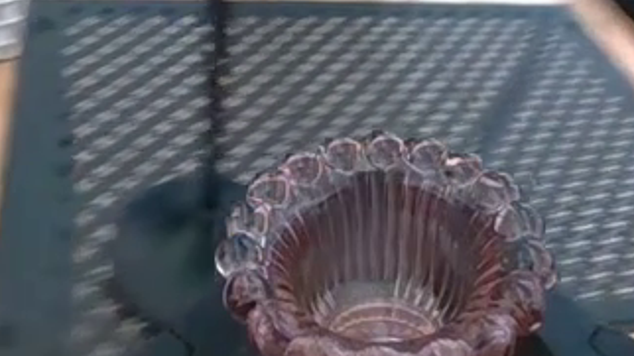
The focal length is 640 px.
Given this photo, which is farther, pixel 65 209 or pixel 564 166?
pixel 564 166

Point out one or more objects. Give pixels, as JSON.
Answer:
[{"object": "pinkish ribbed glass holder", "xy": [380, 307]}]

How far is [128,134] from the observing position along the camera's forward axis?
10.40 inches

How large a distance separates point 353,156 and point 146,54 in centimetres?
24.1

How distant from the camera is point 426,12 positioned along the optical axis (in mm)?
372

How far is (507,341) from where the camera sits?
7.6 centimetres

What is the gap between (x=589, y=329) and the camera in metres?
0.07

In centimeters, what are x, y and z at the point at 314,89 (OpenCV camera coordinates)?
(-0.2, -4.3, 30.7)

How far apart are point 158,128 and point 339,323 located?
19.4 centimetres

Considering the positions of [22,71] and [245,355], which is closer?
[245,355]

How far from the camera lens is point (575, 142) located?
1.015 feet

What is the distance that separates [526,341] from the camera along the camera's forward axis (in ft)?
0.24

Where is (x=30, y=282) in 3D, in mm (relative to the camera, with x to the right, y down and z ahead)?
(-95, 35, 209)

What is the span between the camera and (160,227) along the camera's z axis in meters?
0.23

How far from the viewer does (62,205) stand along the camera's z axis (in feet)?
0.76

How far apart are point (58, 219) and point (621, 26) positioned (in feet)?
2.08

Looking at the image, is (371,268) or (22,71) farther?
(22,71)
